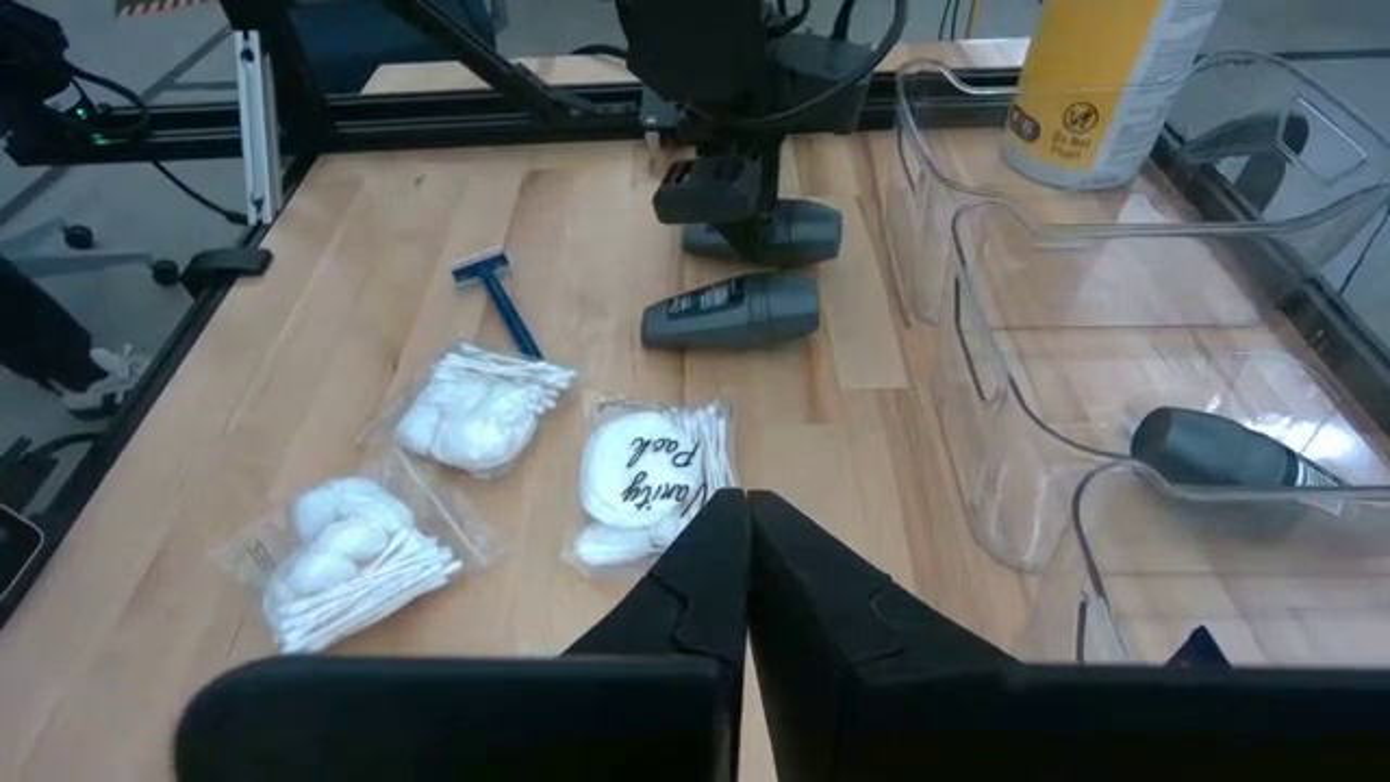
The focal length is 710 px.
(1) Please work out how wide the small grey roll-on deodorant at (754, 311) is.
Solution: About 41 mm across.
(2) Give me a length estimate for the small grey roll-on deodorant at (754, 311).
Solution: Looks like 106 mm.
